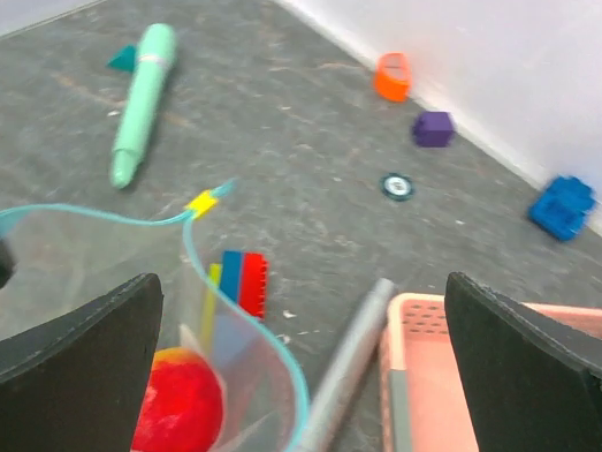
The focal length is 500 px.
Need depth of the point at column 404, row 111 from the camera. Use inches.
25.9 inches
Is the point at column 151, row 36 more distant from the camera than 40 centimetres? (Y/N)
Y
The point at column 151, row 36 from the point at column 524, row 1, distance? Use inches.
16.9 inches
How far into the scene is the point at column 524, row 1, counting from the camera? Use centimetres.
53.5 centimetres
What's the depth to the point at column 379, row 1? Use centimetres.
66.0 centimetres
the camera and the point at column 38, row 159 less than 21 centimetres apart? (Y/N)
N
